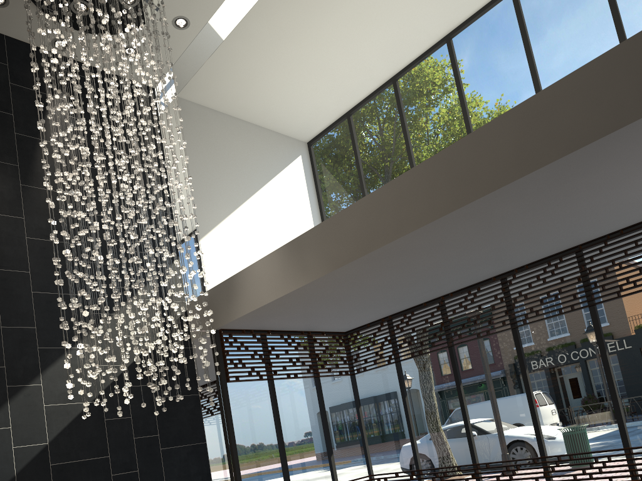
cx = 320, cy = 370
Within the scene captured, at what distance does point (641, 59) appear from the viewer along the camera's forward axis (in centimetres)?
320

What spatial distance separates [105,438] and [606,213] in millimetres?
5163

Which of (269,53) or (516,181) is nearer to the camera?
(516,181)

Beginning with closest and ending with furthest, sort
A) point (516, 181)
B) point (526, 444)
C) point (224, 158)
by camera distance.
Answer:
point (516, 181)
point (526, 444)
point (224, 158)

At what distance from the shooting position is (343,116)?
26.3ft

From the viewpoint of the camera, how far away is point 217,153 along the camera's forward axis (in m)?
7.24

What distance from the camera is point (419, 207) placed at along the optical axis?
4.36m

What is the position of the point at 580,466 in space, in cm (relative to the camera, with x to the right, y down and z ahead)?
(277, 103, 577)

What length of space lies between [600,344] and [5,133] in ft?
20.9

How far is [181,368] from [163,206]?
1775mm

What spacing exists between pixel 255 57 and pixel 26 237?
3.48 metres

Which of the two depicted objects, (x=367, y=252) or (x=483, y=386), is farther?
(x=483, y=386)

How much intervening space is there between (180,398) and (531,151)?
328cm

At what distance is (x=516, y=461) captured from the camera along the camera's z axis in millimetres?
6192

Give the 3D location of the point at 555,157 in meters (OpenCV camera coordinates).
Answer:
(1.55, -1.41, 3.58)

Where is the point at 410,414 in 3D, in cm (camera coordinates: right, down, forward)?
(122, 60, 733)

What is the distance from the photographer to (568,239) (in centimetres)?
538

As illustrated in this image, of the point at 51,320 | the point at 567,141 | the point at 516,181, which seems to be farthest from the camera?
the point at 51,320

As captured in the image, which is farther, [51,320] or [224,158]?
[224,158]

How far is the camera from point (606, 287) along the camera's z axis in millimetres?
5528

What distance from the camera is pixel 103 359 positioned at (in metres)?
5.56

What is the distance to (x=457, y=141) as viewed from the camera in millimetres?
4085

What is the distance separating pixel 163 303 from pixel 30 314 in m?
1.26
